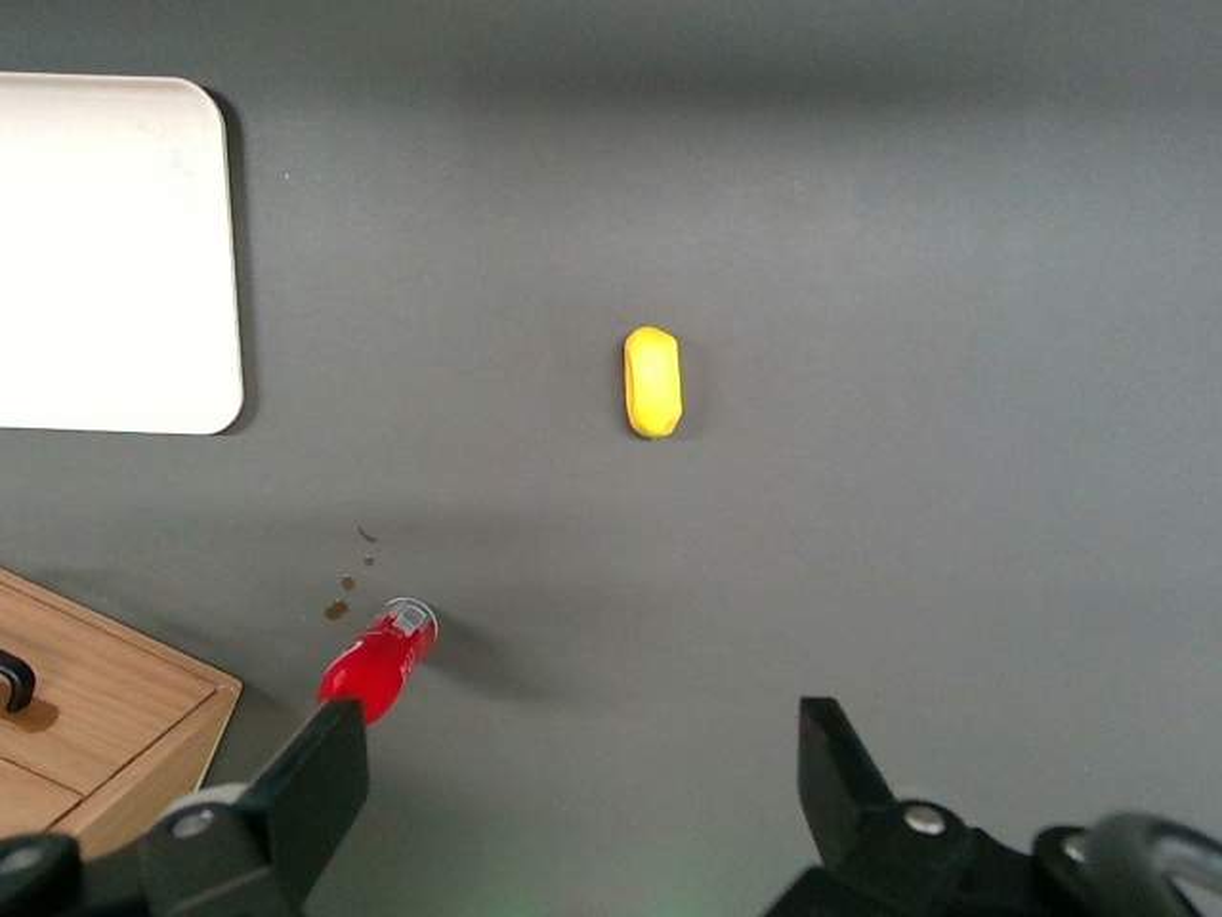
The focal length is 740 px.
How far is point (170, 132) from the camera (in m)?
0.55
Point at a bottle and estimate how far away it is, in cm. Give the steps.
Position in the image: (371, 673)
Opposite edges: (355, 641), (408, 676)
Apparent size = sqrt((408 - 355)^2 + (676 - 641)^2) = 64 px
Real size: about 4.7 cm
Distance from the camera = focal length * real size / apparent size = 740 * 4.7 / 64 = 54.3 cm
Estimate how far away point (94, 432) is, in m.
0.60
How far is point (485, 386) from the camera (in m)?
0.59
